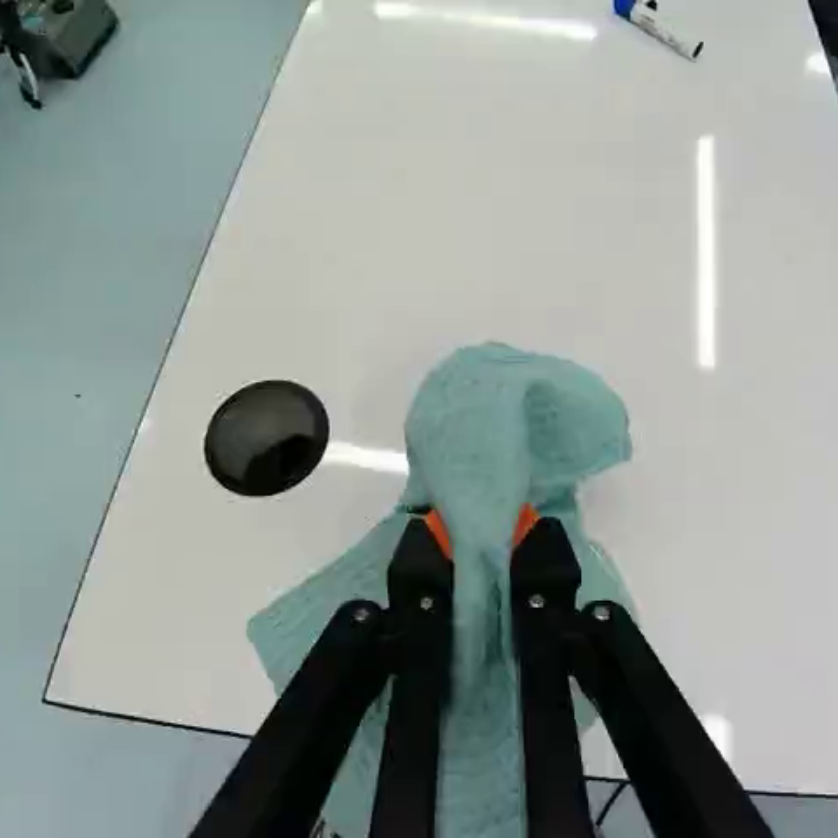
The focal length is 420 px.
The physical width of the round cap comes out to 9.1 centimetres.
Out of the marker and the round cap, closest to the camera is the round cap.
